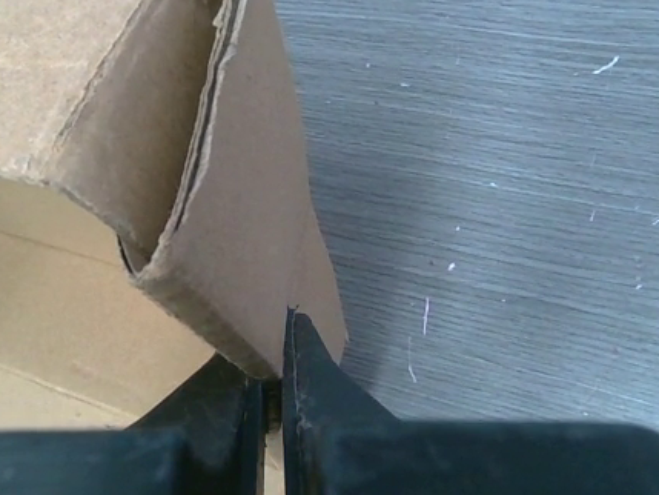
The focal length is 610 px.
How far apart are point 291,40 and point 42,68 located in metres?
0.260

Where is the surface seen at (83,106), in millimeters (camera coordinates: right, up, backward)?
(-26, 15, -63)

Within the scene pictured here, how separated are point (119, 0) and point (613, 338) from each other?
0.244 m

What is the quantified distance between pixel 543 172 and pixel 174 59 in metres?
0.228

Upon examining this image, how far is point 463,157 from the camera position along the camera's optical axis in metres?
0.284

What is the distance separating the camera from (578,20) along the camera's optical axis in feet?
0.925

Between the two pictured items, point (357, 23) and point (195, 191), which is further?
point (357, 23)

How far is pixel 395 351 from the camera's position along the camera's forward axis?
10.89 inches

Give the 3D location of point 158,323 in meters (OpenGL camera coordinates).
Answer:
(-0.075, -0.033, -0.260)

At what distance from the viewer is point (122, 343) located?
0.863 feet

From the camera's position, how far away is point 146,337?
26.1 centimetres

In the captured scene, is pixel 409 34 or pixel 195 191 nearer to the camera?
pixel 195 191

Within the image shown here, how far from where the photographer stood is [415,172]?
28.7 cm

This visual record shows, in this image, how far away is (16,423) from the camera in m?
0.270

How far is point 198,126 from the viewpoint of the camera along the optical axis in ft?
0.265

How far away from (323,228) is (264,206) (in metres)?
0.188

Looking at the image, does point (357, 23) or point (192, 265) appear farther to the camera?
point (357, 23)

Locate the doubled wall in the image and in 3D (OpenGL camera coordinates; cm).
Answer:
(243,225), at (-1.4, 0.3, -9.4)
